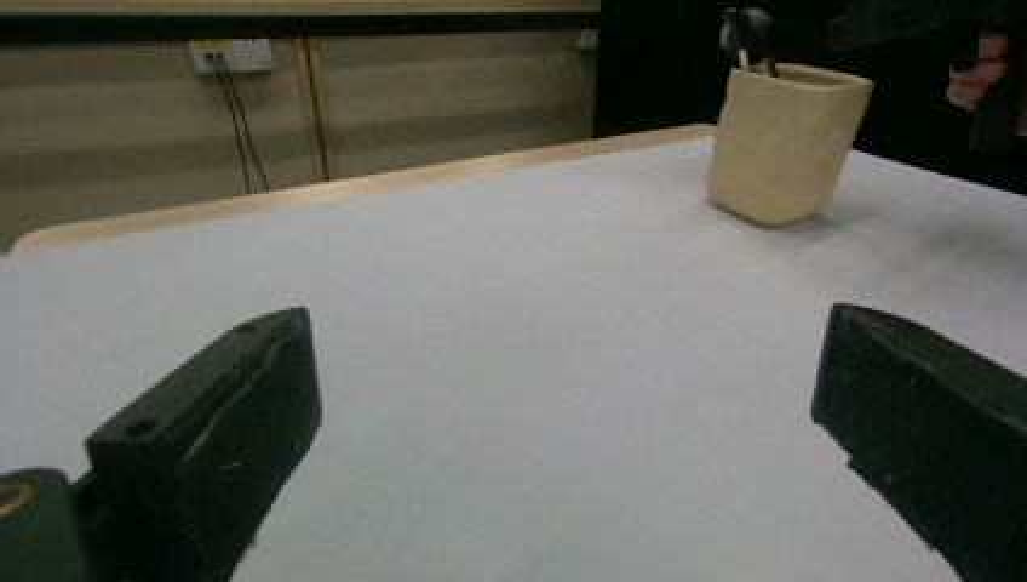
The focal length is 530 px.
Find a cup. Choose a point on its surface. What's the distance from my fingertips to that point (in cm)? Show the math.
Where the fingertips would meet: at (558, 326), depth ~ 11.4 cm
Cup: at (785, 144), depth ~ 37.9 cm
Ahead = object depth - fingertip depth = 37.9 - 11.4 = 26.5 cm
Right of the fingertips ~ 18.7 cm
Down from the fingertips ~ -11.4 cm
Straight-line distance = sqrt(ahead**2 + right**2 + down**2) = sqrt(26.5**2 + 18.7**2 + (-11.4)**2) = 34.4 cm
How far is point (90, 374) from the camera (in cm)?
24.8
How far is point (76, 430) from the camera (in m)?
0.22
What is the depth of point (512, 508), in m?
0.20
